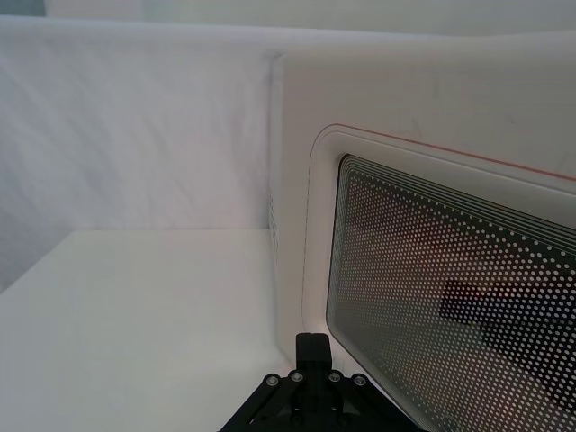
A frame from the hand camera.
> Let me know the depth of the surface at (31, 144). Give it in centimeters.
It's about 47.1 cm away.
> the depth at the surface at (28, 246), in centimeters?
Roughly 52.3 cm from the viewpoint.
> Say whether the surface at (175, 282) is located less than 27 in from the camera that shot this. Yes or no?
yes
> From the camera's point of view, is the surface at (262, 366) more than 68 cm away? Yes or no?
no
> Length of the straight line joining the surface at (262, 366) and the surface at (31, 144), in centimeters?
Looks like 42.7 cm.
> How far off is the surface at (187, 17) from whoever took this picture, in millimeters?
That's 526 mm.
